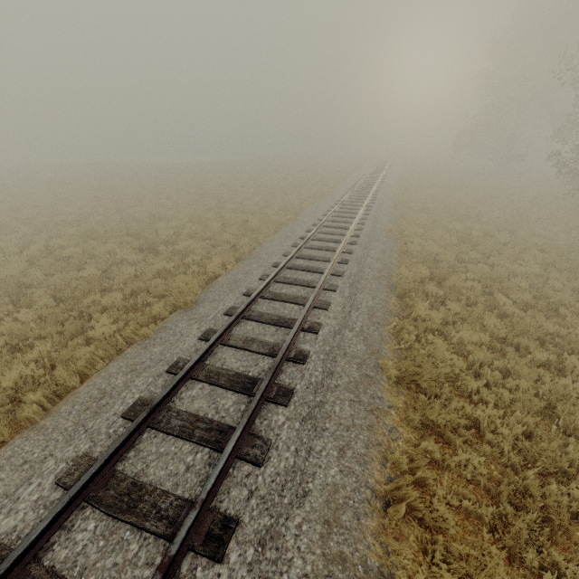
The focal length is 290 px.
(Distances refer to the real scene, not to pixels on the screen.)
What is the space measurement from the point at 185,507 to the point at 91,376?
12.7 ft

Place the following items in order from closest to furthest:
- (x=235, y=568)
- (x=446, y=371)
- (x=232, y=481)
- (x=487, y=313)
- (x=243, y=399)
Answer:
(x=235, y=568)
(x=232, y=481)
(x=243, y=399)
(x=446, y=371)
(x=487, y=313)

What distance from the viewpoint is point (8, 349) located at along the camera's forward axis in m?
7.03

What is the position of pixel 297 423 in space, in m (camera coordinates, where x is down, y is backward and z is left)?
(2.18, -4.69, -0.12)

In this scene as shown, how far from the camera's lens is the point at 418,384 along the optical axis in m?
6.16

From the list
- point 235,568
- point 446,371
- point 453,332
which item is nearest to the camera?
point 235,568

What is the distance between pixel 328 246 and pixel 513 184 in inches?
1070

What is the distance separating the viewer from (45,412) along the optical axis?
545cm

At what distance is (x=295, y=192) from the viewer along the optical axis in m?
25.1

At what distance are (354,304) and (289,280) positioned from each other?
2.12 meters

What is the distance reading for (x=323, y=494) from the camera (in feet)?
12.8

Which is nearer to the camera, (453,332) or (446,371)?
(446,371)

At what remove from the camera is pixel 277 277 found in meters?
9.25

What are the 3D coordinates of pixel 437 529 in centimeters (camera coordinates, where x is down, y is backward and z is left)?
(327, -395, -202)

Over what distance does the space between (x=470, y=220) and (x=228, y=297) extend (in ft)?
48.5

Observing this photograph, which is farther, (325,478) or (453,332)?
(453,332)

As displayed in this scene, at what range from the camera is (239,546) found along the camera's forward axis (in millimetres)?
3271

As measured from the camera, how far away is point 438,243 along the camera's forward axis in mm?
13477

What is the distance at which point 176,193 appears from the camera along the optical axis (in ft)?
81.1

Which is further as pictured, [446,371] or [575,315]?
[575,315]
